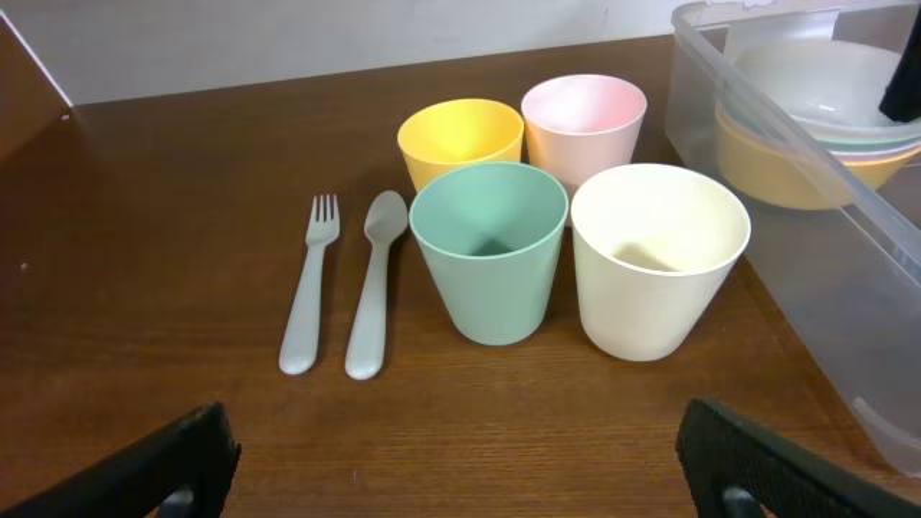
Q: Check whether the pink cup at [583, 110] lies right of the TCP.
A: yes
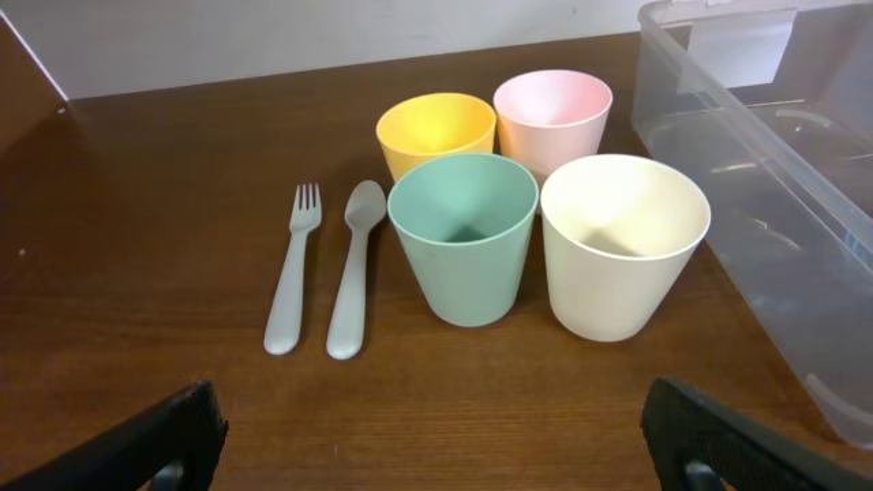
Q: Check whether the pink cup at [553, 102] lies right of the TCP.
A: yes
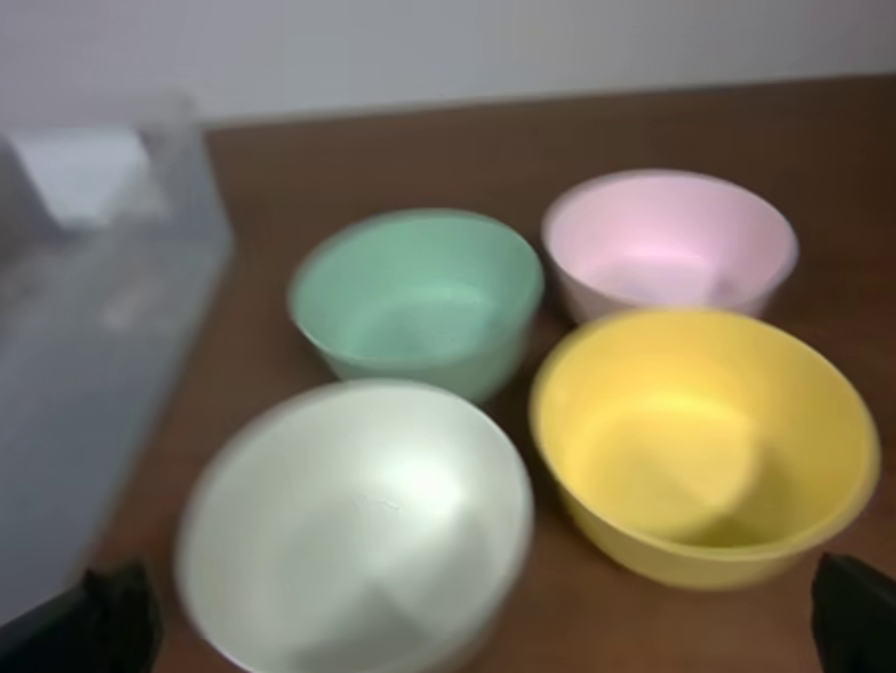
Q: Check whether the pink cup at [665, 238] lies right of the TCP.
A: yes
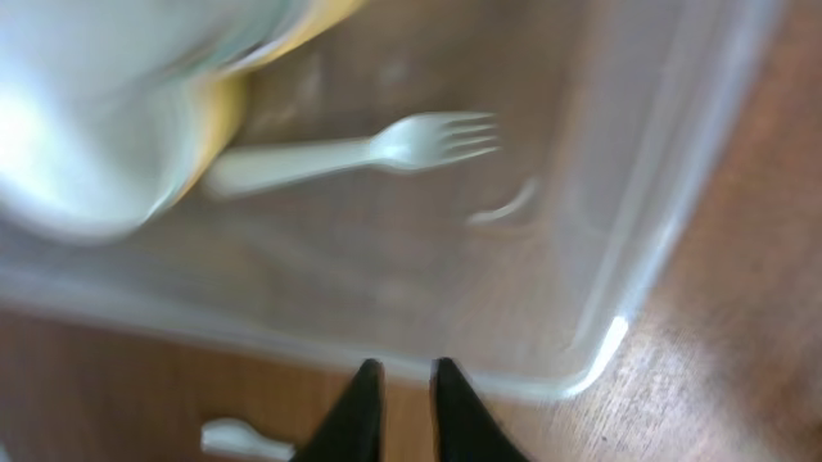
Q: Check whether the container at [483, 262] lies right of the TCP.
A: yes
